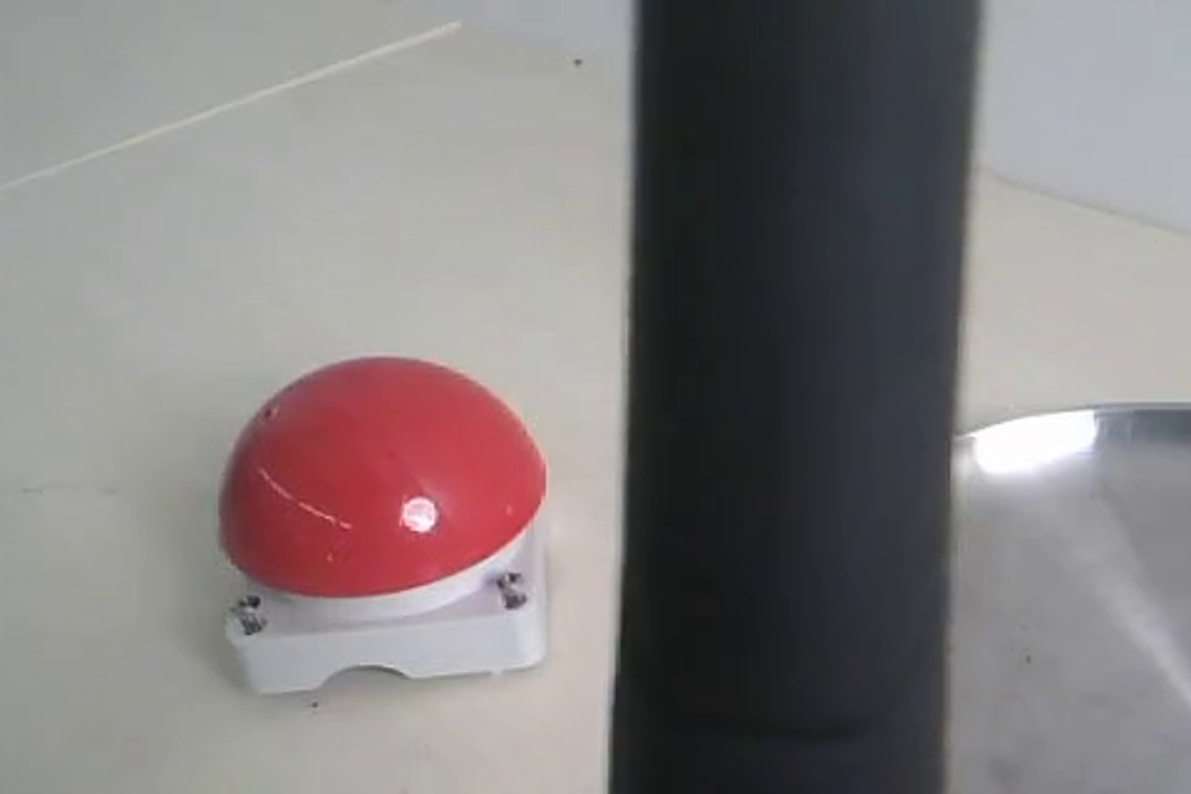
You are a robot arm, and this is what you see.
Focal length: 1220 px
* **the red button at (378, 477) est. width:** 0.084 m
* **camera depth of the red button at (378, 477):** 0.320 m
